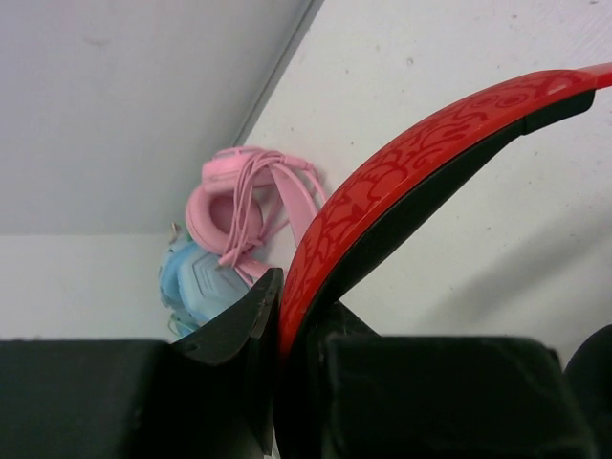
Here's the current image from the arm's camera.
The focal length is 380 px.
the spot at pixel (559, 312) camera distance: 25.8 cm
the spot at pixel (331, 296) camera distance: 9.1 cm
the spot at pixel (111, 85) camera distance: 49.5 cm
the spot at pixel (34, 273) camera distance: 60.6 cm
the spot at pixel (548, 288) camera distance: 26.3 cm
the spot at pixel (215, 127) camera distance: 61.9 cm
